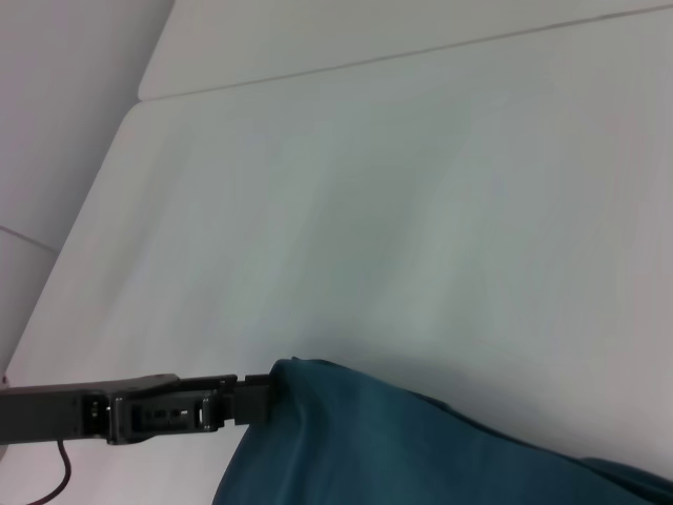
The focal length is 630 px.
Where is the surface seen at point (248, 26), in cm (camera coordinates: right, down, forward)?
(-10.6, -25.9, 72.5)

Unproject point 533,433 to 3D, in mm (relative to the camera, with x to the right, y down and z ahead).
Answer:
(96, 90, 323)

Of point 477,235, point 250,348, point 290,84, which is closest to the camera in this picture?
point 477,235

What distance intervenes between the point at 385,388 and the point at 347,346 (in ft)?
0.22

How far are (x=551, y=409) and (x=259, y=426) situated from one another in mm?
181

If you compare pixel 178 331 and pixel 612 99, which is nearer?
pixel 612 99

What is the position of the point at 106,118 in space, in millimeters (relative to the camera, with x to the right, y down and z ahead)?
(-327, -191, 892)

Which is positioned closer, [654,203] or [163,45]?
[654,203]

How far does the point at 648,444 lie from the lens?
28.8 centimetres

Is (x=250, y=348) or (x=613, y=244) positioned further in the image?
(x=250, y=348)

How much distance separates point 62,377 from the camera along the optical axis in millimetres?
654

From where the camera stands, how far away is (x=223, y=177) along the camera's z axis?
0.62m

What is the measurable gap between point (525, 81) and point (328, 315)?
0.677 feet

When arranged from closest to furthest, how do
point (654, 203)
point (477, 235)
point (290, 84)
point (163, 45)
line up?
point (654, 203), point (477, 235), point (290, 84), point (163, 45)

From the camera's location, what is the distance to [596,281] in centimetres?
33.5

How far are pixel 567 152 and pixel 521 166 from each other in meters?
0.03

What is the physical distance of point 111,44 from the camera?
88.8cm

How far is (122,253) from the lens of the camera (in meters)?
0.69

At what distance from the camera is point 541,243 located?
36.6cm

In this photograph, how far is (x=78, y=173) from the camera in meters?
0.87

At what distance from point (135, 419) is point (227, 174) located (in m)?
0.32

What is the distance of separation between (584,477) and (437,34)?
35.2 cm

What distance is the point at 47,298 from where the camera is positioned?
2.477 ft
